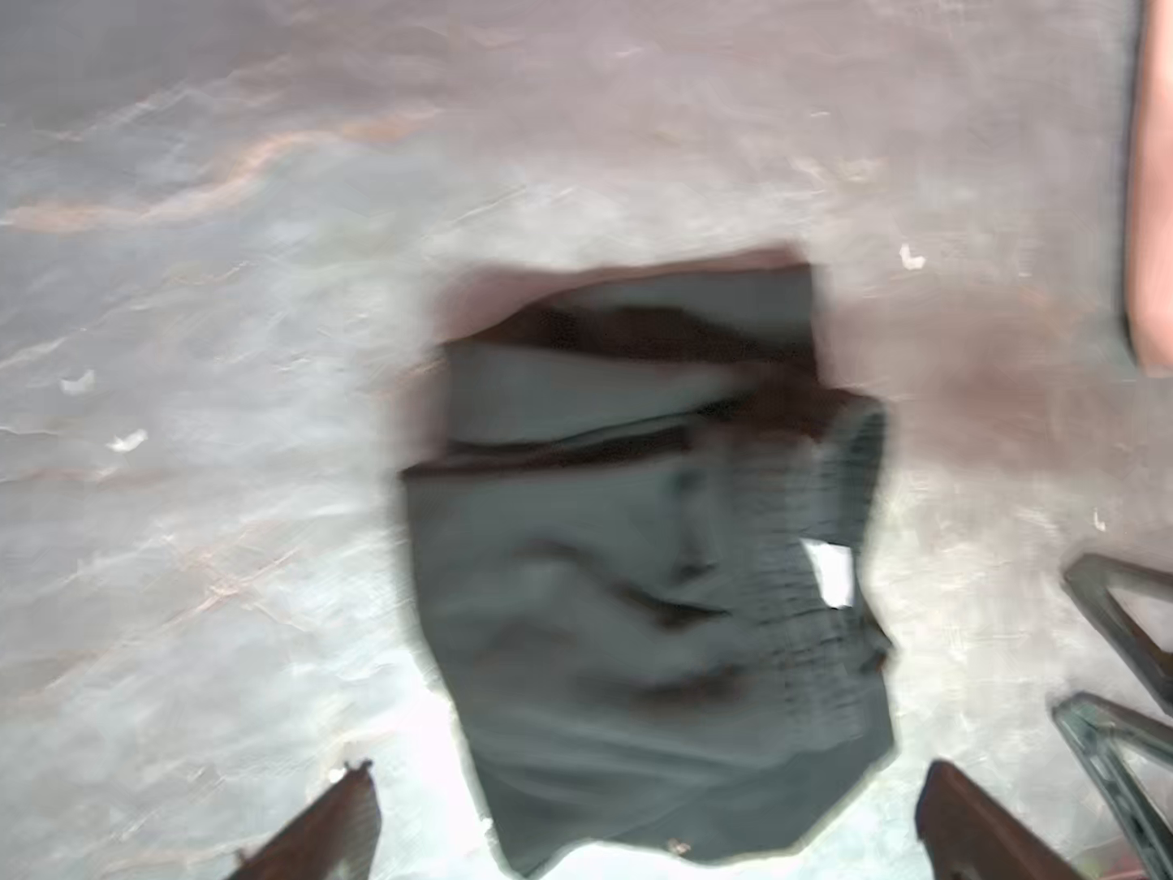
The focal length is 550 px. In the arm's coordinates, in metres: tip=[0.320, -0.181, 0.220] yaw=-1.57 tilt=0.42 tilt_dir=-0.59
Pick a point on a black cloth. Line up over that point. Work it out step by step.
Black cloth: at (668, 692)
Going straight down, the gripper lands at: (559, 565)
Gap right in the picture ~ 0.047 m
Gap up in the picture ~ -0.057 m
Picture right, in the arm's axes = (cos(yaw), sin(yaw)) = (cos(-1.57), sin(-1.57)) = (0.001, -1.000)
Picture up, in the arm's axes = (-sin(yaw), cos(yaw)) = (1.000, 0.001)
Move = gap right * picture right + gap up * picture up = 0.047 * (0.001, -1.000) + (-0.057) * (1.000, 0.001) = (-0.057, -0.047) m
New position = tip + move = (0.320, -0.181) + (-0.057, -0.047) = (0.263, -0.228) m
Distance to move = sqrt((-0.057)**2 + (-0.047)**2) = 0.074 m
Lined up before moving (within 0.02 m)? 0.074 >= 0.02, so no
